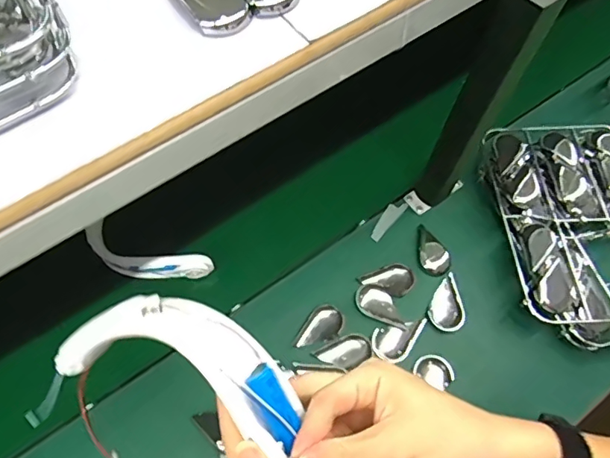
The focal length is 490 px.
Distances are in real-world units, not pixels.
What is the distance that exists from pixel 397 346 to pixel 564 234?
0.31m

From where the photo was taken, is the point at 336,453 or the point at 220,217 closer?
the point at 336,453

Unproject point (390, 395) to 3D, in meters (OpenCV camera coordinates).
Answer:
(0.052, 0.102, 0.312)

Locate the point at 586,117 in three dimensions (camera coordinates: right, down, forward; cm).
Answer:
(54.6, -21.8, 98.2)

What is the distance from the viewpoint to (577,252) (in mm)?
754

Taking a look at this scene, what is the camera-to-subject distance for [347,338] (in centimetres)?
69.9

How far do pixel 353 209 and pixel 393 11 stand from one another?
0.51 meters

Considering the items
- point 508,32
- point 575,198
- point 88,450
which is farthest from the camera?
point 575,198

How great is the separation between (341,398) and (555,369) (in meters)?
0.56

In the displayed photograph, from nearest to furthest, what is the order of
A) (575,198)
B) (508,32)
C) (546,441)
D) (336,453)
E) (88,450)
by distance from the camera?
(336,453)
(546,441)
(508,32)
(88,450)
(575,198)

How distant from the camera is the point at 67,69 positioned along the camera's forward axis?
1.078 feet

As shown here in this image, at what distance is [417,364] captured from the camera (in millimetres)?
697

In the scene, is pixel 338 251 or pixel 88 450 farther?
pixel 338 251

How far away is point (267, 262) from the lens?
882 mm

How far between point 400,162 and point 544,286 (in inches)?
10.67

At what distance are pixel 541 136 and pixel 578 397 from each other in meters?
0.41

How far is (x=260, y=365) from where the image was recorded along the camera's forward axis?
316mm

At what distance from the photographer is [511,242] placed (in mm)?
766

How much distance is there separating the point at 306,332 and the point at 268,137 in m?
0.32

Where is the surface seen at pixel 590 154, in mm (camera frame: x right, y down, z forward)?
(467, -124, 832)

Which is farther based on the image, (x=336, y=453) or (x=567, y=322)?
(x=567, y=322)

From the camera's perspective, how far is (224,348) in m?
0.31

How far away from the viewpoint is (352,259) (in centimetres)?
77.3
